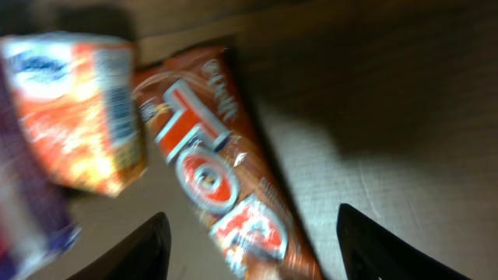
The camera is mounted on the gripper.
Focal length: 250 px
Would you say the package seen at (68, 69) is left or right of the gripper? left
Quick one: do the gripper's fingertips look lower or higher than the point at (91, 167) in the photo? lower
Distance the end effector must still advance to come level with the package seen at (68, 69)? about 4.0 cm
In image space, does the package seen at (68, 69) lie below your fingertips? no
